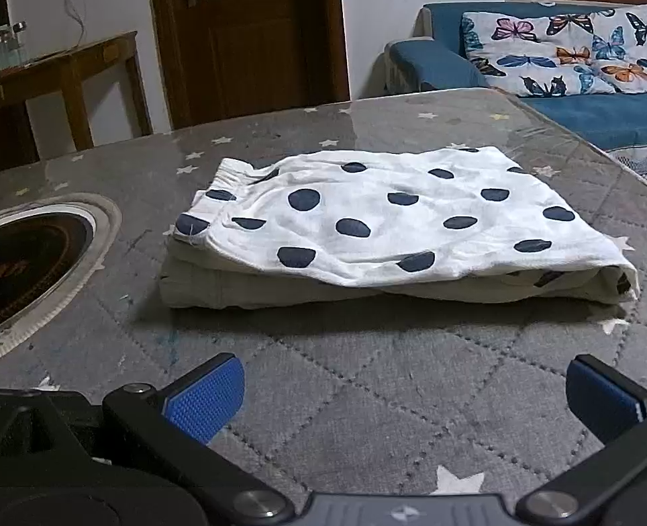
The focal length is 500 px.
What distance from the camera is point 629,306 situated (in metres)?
0.230

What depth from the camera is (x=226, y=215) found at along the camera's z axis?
0.289 metres

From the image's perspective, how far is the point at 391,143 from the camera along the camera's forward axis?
1.594 feet

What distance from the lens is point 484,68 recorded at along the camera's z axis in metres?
1.775

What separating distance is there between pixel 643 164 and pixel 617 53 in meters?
0.733

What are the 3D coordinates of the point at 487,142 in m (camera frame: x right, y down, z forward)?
(0.160, -0.119, 0.461)

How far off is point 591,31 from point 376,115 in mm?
1881

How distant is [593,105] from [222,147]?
5.170 ft

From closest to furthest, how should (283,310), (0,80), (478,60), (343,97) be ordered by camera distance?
(283,310), (0,80), (478,60), (343,97)

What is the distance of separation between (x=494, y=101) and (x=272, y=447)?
21.12 inches

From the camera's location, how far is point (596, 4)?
1.949 metres

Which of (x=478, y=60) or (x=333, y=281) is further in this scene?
(x=478, y=60)

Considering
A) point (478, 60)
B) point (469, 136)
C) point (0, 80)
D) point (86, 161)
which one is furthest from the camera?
point (478, 60)

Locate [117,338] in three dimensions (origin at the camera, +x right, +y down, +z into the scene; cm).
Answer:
(-12.3, 4.5, 27.5)

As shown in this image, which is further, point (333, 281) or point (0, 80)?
point (0, 80)

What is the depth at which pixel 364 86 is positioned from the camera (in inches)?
86.60

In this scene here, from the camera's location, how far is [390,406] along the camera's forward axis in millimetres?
207

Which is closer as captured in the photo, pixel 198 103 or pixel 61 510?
pixel 61 510

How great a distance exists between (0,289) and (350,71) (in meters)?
2.053

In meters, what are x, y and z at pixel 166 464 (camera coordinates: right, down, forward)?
(-0.026, 0.031, 0.071)

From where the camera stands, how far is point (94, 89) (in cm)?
214.0

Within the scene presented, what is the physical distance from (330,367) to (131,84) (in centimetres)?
228.6

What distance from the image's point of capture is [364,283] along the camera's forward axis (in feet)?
0.799
